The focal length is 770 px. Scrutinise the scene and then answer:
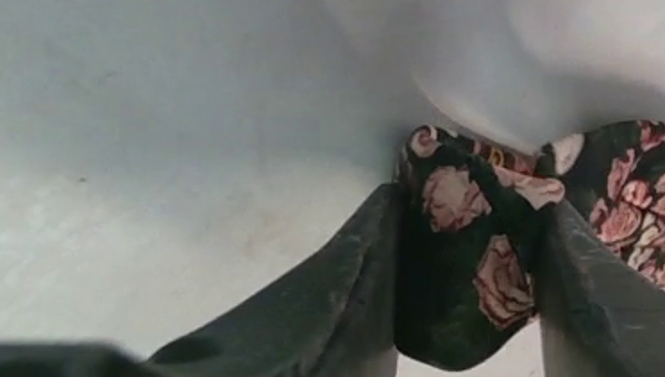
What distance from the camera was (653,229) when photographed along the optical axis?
259 mm

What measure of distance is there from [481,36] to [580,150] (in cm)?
6.2

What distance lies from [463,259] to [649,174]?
0.11 metres

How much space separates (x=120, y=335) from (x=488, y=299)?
0.221 feet

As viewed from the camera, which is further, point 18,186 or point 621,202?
point 621,202

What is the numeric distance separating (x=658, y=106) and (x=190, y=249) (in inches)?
5.67

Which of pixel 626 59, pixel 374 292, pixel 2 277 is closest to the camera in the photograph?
pixel 374 292

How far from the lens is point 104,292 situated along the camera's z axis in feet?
0.47

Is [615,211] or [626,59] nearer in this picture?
[626,59]

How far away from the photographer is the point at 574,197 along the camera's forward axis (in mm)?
204

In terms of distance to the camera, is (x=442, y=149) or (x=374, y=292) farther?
(x=442, y=149)

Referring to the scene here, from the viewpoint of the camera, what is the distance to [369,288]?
0.10 m

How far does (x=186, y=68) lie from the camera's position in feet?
0.39

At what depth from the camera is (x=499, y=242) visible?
0.448 ft

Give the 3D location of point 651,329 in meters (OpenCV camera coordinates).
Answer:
(0.034, 0.015, 0.078)

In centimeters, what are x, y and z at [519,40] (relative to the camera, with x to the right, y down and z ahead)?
(3.9, -3.1, 15.6)

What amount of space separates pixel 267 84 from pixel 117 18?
0.03 metres

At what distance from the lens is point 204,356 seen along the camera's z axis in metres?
0.08

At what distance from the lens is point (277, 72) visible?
127mm

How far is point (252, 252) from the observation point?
15.7 cm

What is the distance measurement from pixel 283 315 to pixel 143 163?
4.6cm

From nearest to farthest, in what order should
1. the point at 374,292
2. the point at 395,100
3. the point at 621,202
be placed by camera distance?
1. the point at 374,292
2. the point at 395,100
3. the point at 621,202

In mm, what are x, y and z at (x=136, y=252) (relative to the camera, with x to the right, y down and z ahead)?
(-32, 10, 139)
